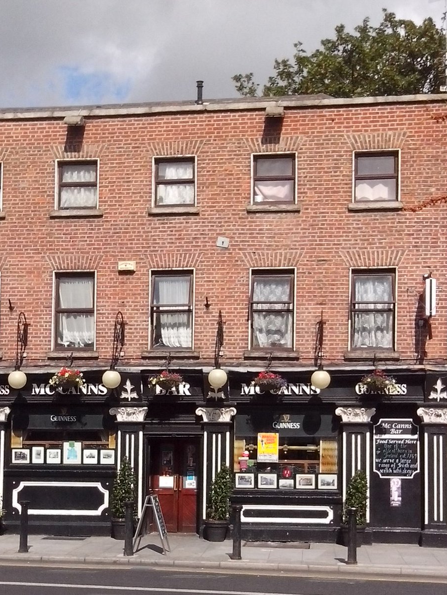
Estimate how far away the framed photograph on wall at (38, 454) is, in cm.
2009.4
